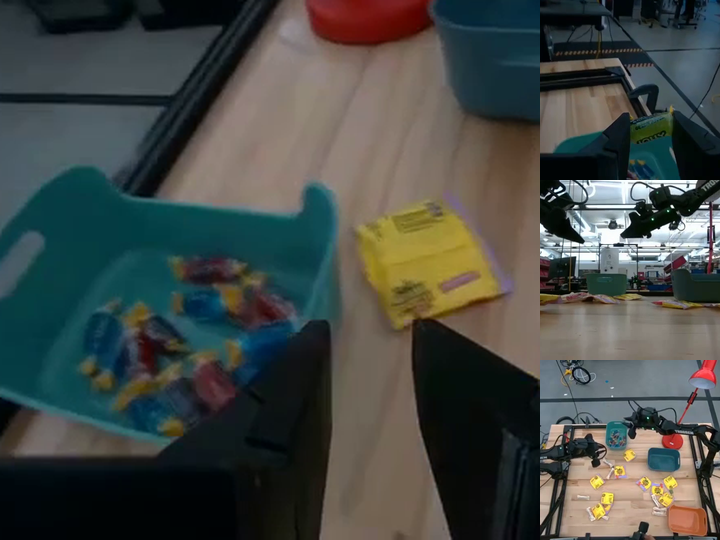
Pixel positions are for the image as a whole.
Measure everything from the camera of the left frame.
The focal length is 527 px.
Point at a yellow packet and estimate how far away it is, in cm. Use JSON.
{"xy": [425, 257], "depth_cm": 31.0}
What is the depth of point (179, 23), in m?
2.43
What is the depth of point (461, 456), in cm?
7.8
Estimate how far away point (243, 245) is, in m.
0.33
